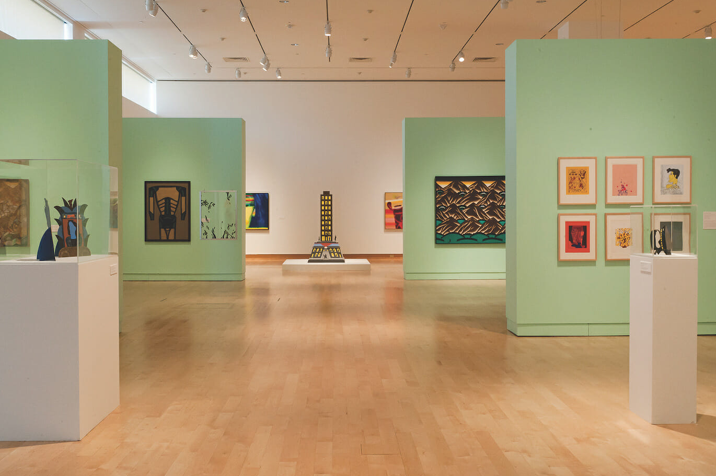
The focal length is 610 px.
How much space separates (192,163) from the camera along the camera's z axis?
1635 centimetres

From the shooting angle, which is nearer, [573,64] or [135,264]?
[573,64]

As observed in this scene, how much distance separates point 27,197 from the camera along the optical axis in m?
4.67

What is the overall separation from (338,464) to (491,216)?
13122 millimetres

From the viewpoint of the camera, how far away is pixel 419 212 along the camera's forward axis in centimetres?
1638

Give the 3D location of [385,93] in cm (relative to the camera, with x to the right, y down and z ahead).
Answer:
(103, -546, 2291)

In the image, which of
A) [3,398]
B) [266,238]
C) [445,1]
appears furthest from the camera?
[266,238]

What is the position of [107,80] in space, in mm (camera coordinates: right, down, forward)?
(-3699, -2327, 8967)

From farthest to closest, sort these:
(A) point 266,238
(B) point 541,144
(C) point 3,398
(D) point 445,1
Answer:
(A) point 266,238 > (D) point 445,1 > (B) point 541,144 > (C) point 3,398

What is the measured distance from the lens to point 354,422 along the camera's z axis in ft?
16.6

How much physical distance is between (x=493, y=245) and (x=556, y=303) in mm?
7911

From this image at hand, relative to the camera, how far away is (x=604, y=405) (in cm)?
551

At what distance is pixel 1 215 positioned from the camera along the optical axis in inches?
186

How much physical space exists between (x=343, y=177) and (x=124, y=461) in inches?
754

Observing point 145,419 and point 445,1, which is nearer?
point 145,419

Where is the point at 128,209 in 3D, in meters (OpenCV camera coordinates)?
(-6.18, -0.77, 16.32)

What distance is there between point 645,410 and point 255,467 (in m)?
3.27

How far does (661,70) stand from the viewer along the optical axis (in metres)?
8.69

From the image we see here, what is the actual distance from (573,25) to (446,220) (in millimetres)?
5710

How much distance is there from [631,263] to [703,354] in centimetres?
315

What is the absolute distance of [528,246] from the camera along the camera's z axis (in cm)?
867

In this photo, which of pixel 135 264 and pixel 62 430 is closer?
pixel 62 430

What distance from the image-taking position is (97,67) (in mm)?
8950
